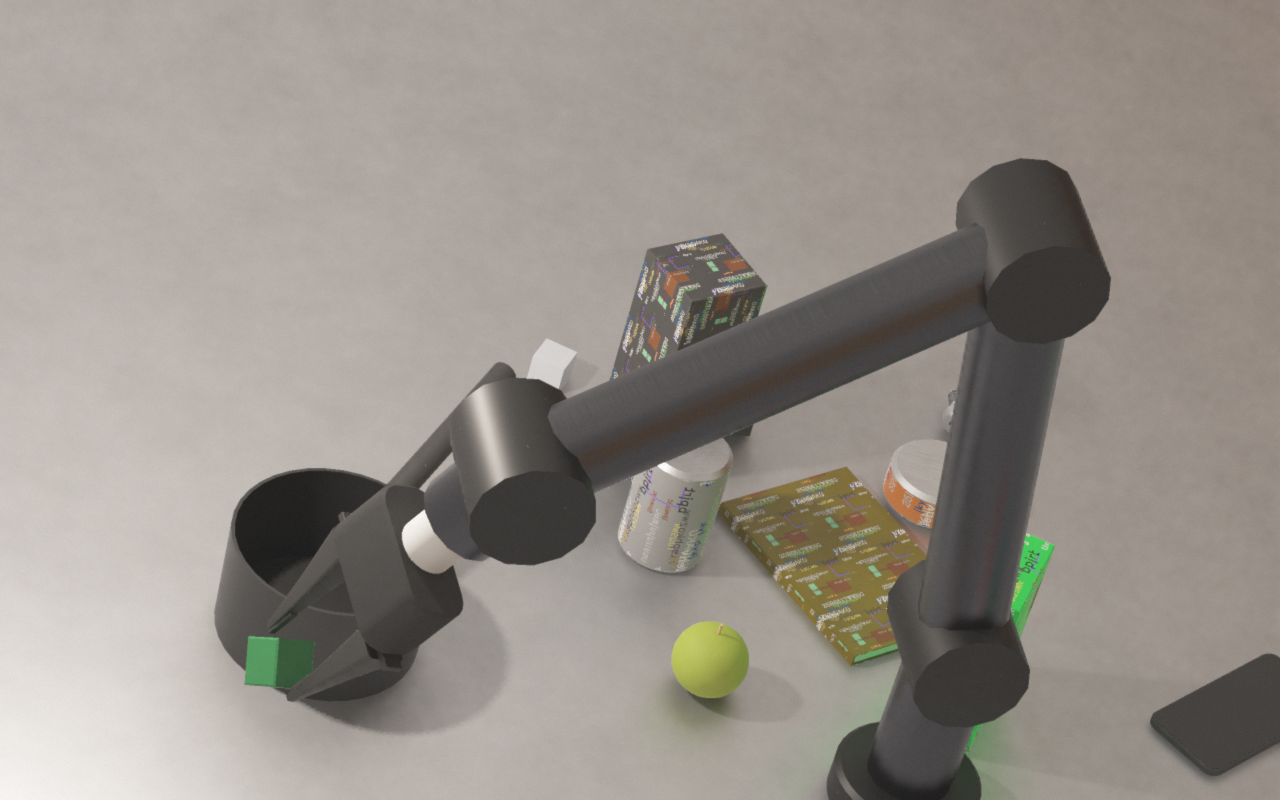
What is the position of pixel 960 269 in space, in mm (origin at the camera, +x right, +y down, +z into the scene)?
(228, -93, 3380)

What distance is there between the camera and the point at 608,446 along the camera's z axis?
3.358 metres

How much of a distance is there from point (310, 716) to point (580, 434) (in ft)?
1.541

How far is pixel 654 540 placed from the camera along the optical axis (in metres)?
3.908

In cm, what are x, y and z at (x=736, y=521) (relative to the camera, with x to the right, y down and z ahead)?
(8.1, 10.2, 398.7)

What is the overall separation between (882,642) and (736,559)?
14.7cm

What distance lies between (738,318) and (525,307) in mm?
296

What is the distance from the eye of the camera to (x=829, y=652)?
390.4 cm

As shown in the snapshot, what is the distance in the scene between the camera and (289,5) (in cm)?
442.0

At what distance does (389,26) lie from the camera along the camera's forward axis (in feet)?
14.534

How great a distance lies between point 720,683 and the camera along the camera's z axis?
3796 millimetres

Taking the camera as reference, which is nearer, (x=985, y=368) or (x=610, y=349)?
(x=985, y=368)

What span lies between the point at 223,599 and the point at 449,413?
1.196 feet

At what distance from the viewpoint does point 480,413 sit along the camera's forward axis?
3.378 m

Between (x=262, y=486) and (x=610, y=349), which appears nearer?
(x=262, y=486)

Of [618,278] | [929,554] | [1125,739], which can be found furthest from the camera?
[618,278]

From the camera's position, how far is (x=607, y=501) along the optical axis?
3.985 metres

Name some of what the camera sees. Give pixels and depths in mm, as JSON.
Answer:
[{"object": "phone", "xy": [1226, 717], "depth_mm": 3941}]
